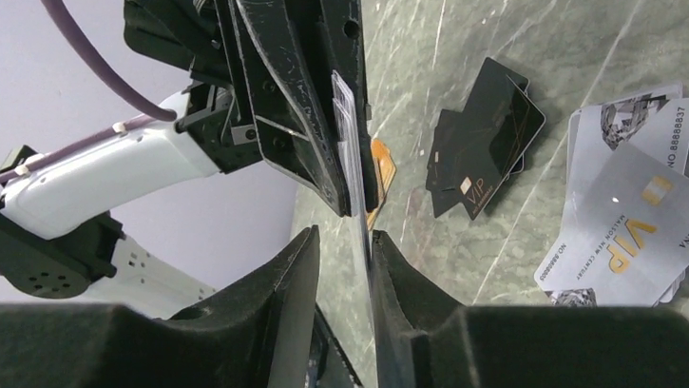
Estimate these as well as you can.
[request] Along the gripper's forward direction, how far do the fingertips have left to the card seen at (650, 216)?
[reply] 1.8 centimetres.
[request] How far must the arm move sideways so the gripper is aligned with the card seen at (650, 216)?
A. right by 12.6 centimetres
B. left by 12.6 centimetres
[reply] A
